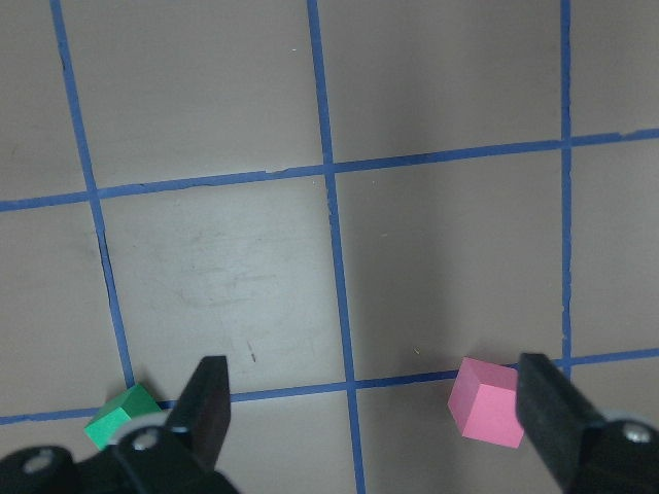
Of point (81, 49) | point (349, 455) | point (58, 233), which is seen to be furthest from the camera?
point (349, 455)

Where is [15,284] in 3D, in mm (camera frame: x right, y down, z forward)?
(-325, 37, 489)

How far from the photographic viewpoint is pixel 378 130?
1.535 ft

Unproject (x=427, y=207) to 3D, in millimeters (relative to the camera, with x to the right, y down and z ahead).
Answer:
(96, -42, 482)

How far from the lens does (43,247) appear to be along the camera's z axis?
1.584ft

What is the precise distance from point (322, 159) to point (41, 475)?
40.8 centimetres

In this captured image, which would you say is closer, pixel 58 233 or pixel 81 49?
pixel 81 49

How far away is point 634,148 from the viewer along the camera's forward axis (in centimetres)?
47.6

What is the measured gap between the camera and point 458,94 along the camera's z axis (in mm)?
463

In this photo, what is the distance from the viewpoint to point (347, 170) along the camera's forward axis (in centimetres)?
47.4

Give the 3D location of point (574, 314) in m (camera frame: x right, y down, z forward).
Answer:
(0.255, 0.069, 0.504)

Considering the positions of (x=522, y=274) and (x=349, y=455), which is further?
(x=349, y=455)

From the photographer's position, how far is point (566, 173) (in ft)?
1.571

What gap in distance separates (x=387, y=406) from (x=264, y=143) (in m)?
0.306

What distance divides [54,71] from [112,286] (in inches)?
8.46

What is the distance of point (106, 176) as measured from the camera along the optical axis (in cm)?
47.2

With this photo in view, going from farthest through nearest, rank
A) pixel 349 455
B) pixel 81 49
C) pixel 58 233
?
pixel 349 455, pixel 58 233, pixel 81 49

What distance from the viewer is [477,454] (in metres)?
0.530

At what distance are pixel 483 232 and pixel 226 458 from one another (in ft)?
1.216

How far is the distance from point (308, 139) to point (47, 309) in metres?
0.321

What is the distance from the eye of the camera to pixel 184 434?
0.338 ft

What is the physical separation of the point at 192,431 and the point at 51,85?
467 millimetres
